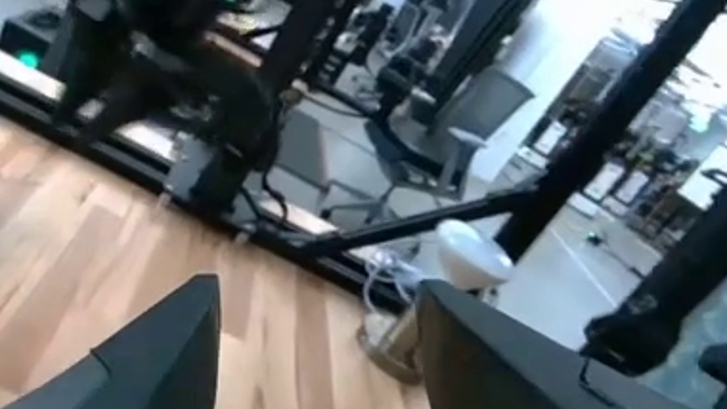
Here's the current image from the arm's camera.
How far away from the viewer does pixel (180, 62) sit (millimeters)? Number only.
373

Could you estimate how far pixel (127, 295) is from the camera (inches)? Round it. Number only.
22

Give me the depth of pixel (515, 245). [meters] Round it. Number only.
0.81

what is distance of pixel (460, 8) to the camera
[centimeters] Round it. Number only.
389

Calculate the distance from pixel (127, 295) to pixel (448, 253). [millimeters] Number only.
336

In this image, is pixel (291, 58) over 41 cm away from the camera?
Yes.

